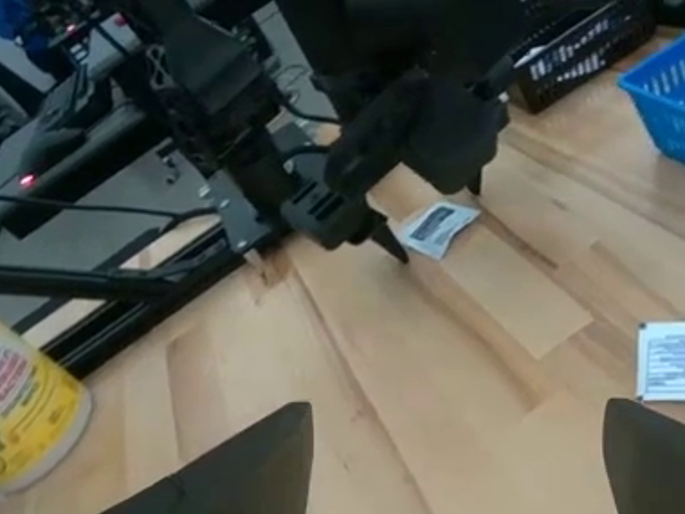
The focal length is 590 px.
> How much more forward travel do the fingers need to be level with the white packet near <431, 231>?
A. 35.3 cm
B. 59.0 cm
A
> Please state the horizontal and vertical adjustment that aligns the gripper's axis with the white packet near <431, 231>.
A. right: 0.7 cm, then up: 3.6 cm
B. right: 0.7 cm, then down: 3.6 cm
B
